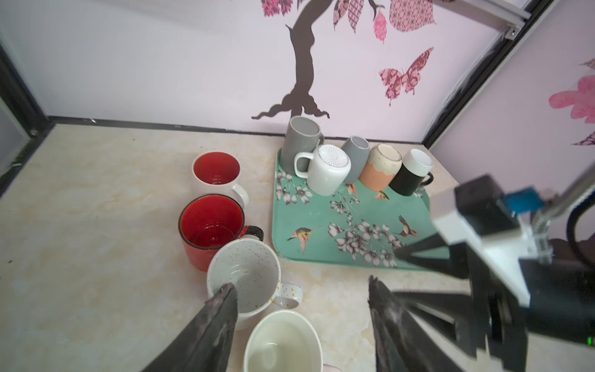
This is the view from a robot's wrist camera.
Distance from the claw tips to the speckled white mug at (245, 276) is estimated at 27.5 cm.
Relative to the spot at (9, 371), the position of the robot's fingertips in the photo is higher.
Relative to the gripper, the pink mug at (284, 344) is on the left.
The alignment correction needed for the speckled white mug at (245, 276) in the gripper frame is 8.9 cm left and 19.6 cm down.
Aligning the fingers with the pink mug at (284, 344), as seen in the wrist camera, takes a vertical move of 23.2 cm down.
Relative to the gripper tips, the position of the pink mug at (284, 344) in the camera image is lower.
